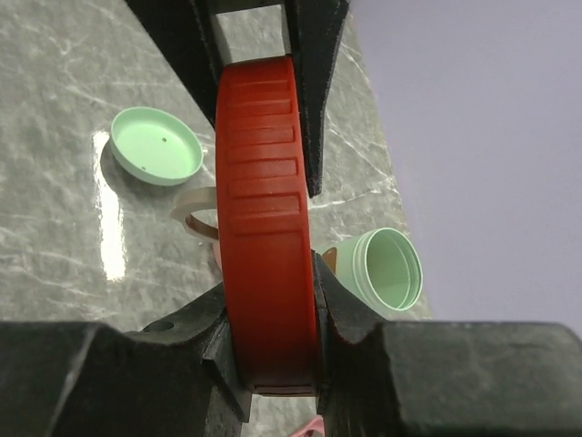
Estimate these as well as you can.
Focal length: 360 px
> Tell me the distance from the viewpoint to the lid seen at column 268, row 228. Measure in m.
0.082 m
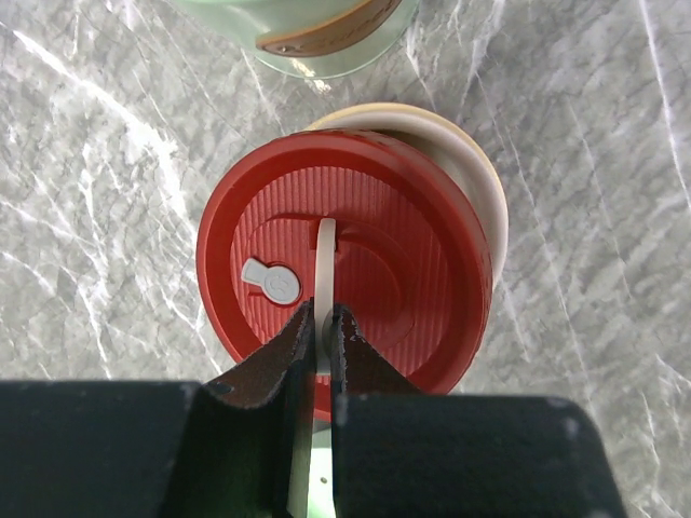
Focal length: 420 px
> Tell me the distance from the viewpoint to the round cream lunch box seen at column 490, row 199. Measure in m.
0.192 m
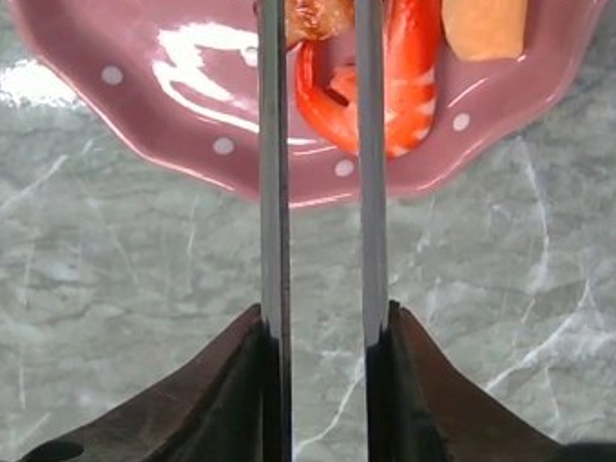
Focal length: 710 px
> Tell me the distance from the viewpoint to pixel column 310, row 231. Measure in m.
0.280 m
